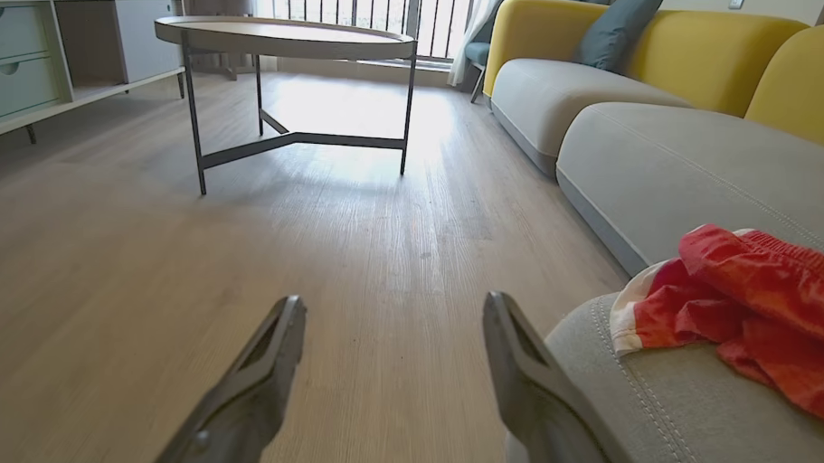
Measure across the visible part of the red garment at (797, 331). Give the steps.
True size ≈ 9.8 cm
Edges: (784, 395), (814, 250)
Size in pixels = √((814 - 784)² + (395 - 250)²) = 148 px
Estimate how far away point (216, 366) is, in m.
0.767
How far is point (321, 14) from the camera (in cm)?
356.0
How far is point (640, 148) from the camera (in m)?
1.067
